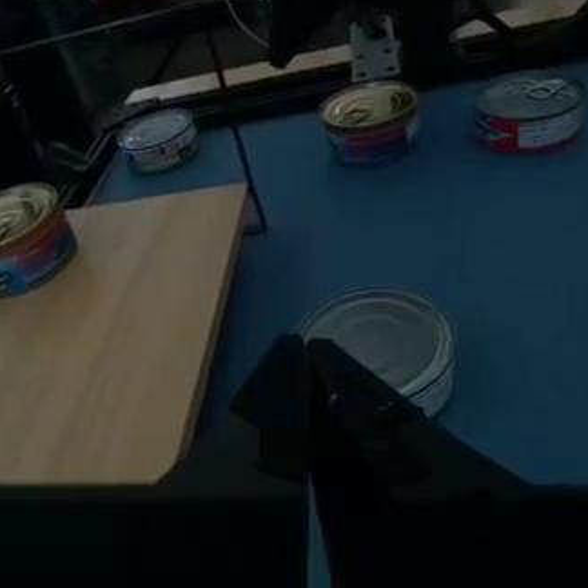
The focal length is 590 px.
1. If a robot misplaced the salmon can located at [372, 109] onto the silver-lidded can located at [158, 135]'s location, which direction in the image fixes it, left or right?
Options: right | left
right
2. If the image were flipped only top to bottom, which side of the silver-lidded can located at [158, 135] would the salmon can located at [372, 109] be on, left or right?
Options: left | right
right
